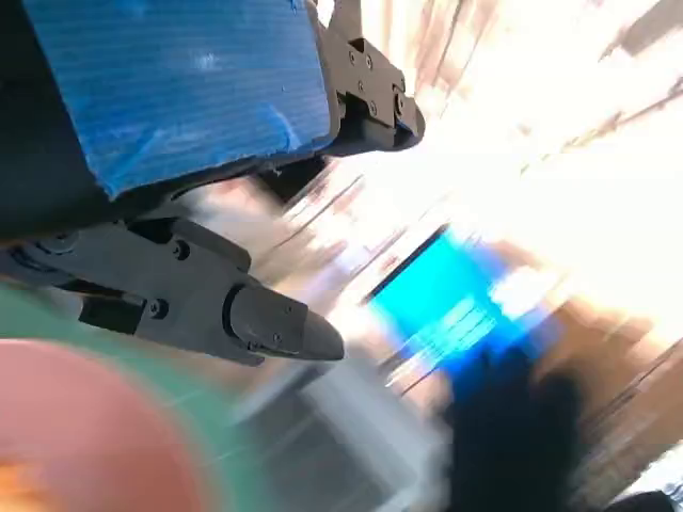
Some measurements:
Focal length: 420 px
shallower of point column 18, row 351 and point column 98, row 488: point column 18, row 351
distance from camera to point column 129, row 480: 28.6 centimetres
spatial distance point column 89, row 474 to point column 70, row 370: 7.6 centimetres
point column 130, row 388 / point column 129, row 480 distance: 6.1 centimetres
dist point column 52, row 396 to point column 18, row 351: 4.2 centimetres
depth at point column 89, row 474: 28.2 centimetres
